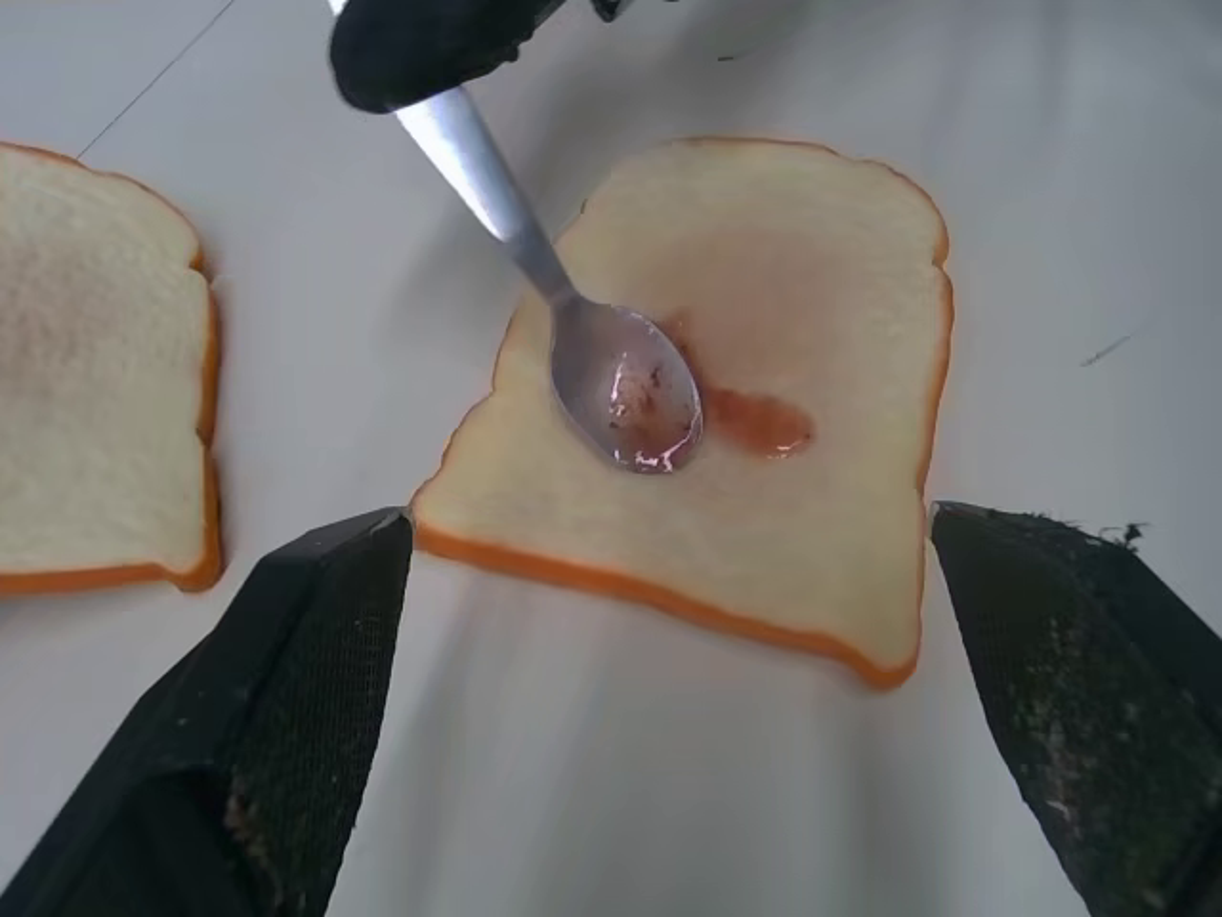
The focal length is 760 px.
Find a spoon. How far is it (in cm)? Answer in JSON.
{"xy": [621, 381], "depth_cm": 17.6}
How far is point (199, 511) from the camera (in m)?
0.180
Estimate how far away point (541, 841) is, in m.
0.143
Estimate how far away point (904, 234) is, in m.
0.191
